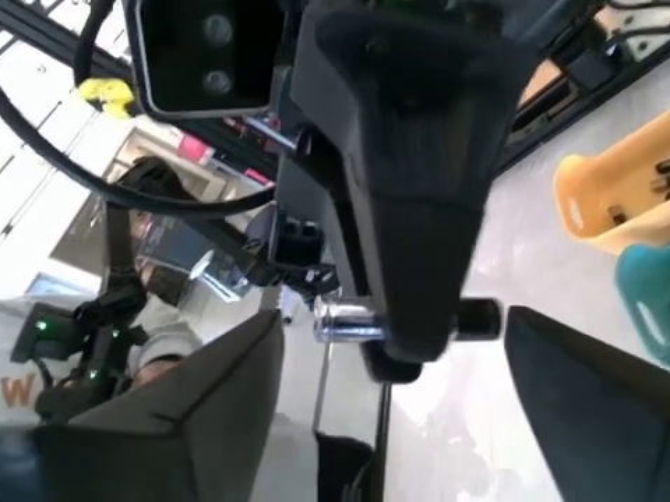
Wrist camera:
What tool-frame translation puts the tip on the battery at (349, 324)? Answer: 1.2 centimetres left, 0.4 centimetres up, 0.6 centimetres back
